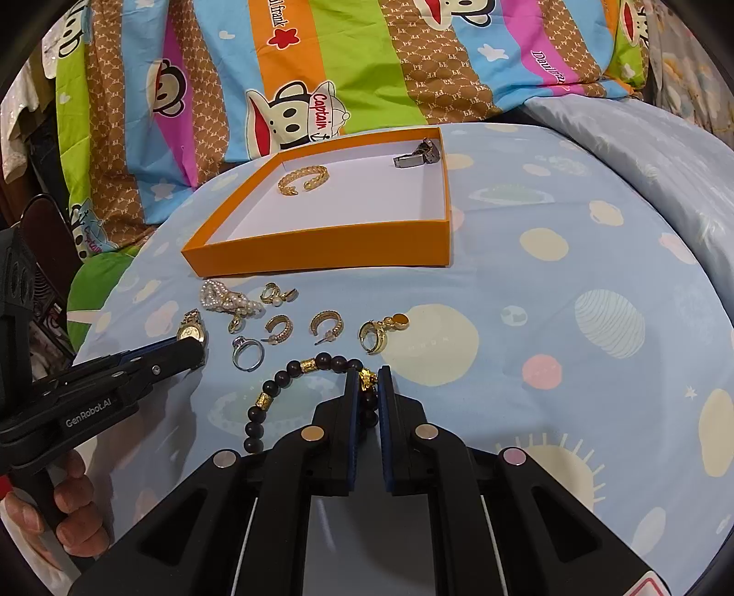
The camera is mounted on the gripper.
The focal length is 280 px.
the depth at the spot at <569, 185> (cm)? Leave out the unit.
19.8

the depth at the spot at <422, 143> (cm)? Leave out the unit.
27.5

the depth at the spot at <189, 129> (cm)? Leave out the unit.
49.2

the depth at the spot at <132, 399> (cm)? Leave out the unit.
9.3

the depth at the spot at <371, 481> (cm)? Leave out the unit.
9.9

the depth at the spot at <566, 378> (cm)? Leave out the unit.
10.4

